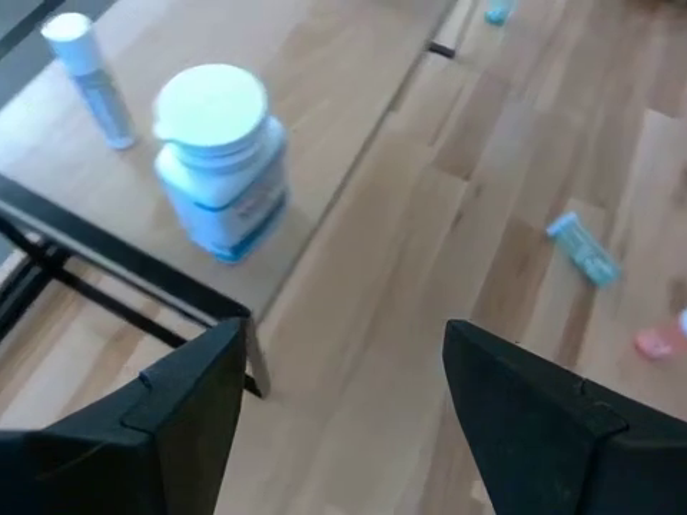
With the camera looking straight north, which compass direction, east or west, leads from the slim vial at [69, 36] toward the white bottle at [218, 165]? East.
Counting items across the picture from one side, which side, right or left, should you count from for the white bottle at [218, 165] to be counted after the slim vial? Left.
